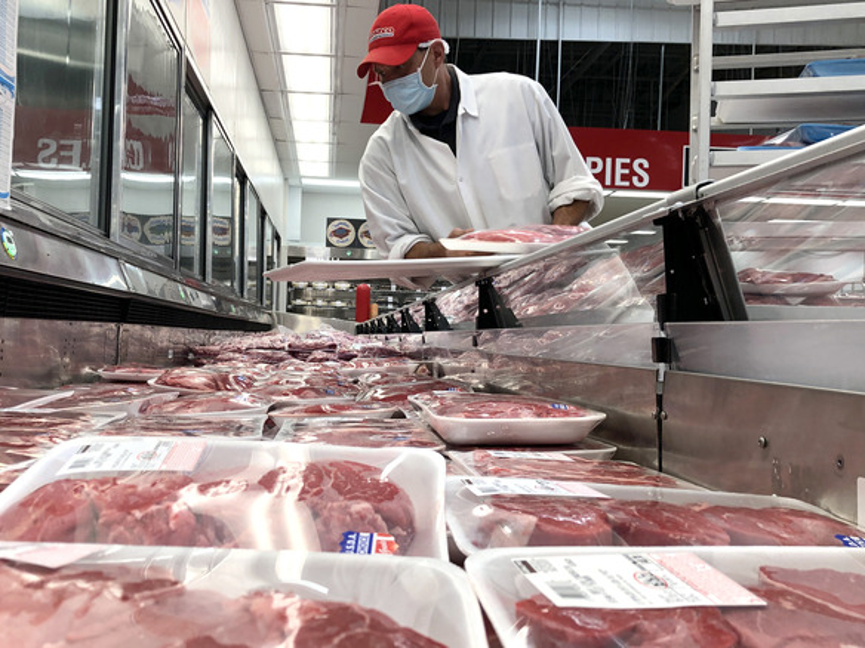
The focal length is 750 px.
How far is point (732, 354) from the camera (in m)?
0.571
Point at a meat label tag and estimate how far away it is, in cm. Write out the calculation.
Location: (634, 580)
Endpoints: (513, 562), (765, 601)
Size in the image = √((765 - 513)² + (601 - 562)²) = 255 px
Real size ≈ 13.4 cm
Depth = focal length · real size / size in the image = 750 · 13.4 / 255 = 39.4 cm
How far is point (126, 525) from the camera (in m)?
0.461
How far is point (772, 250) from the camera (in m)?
0.579
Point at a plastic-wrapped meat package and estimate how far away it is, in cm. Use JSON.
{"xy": [222, 499], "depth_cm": 49.0}
